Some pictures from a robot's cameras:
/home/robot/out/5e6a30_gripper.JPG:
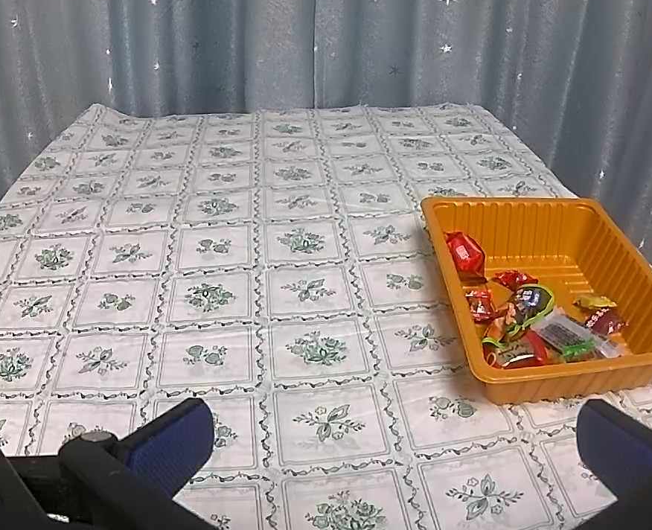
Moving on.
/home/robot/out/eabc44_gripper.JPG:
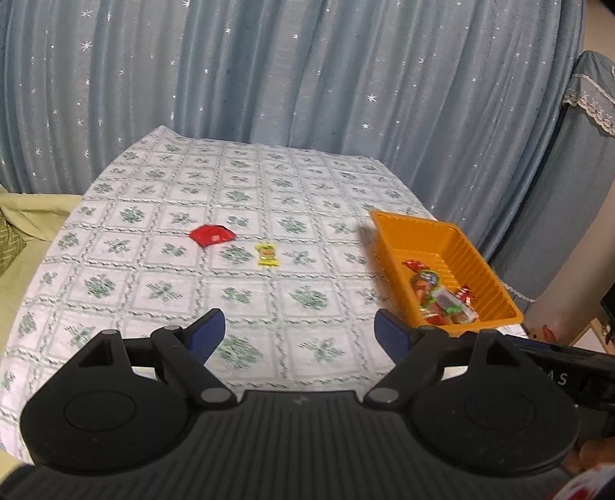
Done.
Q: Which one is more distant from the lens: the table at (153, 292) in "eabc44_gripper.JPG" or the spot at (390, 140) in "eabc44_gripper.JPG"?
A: The spot at (390, 140) in "eabc44_gripper.JPG", by depth.
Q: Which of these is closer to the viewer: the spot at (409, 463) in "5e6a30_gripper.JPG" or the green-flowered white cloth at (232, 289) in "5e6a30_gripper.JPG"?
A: The spot at (409, 463) in "5e6a30_gripper.JPG" sits closer.
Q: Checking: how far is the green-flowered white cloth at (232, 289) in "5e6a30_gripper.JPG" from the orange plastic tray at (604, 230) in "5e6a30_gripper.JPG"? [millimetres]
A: Just about 403 mm.
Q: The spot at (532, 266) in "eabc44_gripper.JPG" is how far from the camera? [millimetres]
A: 1074 mm.
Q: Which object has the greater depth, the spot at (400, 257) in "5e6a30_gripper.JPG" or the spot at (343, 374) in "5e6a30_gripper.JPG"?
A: The farther one is the spot at (400, 257) in "5e6a30_gripper.JPG".
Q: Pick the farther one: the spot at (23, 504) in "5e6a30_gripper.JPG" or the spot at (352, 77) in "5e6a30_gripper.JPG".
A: The spot at (352, 77) in "5e6a30_gripper.JPG", it's more distant.
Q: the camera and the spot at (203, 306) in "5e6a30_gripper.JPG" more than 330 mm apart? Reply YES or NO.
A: YES
